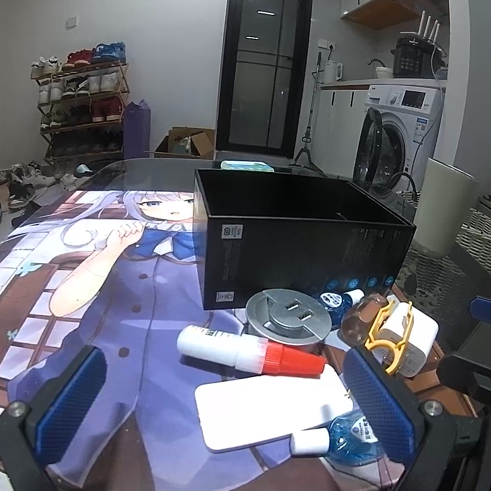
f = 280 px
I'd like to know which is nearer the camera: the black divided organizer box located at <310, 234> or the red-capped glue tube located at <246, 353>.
The red-capped glue tube is closest.

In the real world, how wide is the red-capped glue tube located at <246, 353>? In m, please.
About 0.02 m.

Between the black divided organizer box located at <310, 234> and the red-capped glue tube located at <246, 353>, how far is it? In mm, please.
Roughly 90 mm in a straight line.

